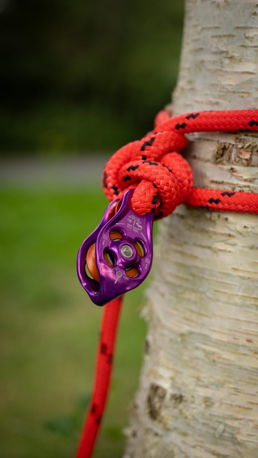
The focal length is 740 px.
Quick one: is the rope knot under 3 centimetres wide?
no
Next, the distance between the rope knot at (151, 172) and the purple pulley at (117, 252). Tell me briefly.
Around 8.0 centimetres.
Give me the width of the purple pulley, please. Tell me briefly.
Roughly 5.6 centimetres.
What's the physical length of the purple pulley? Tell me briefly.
It's 9.4 centimetres long.
